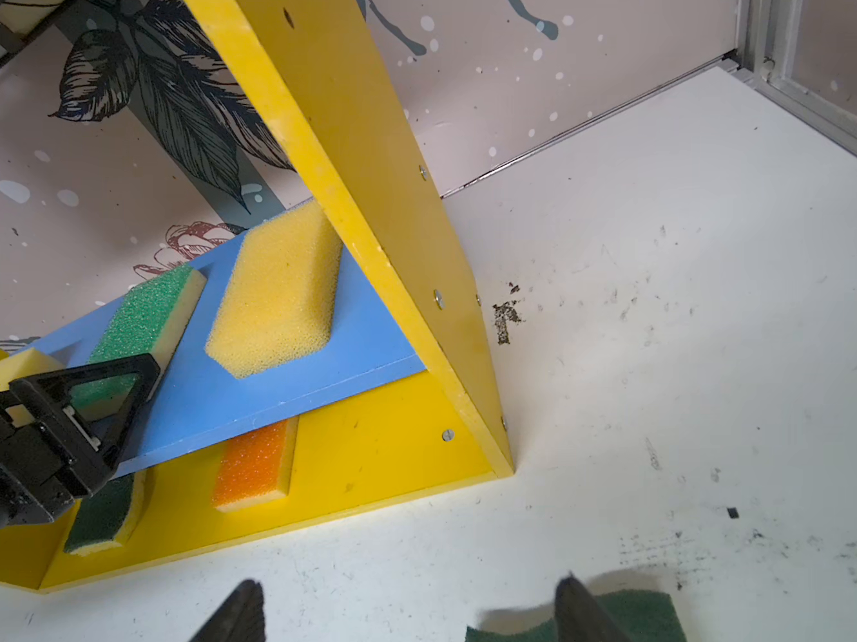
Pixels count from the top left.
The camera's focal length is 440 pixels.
Vertical direction of the orange-topped rectangular foam sponge @ (254,471) from the wavy sponge @ (276,313) in the frame: down
Best lateral move for the gripper to clear the wavy sponge @ (276,313): right.
The correct sideways move for the gripper to avoid the orange-topped rectangular foam sponge @ (254,471) is to the right.
the orange-topped rectangular foam sponge @ (254,471) is the destination; in depth from the camera, the wavy sponge @ (276,313) goes farther
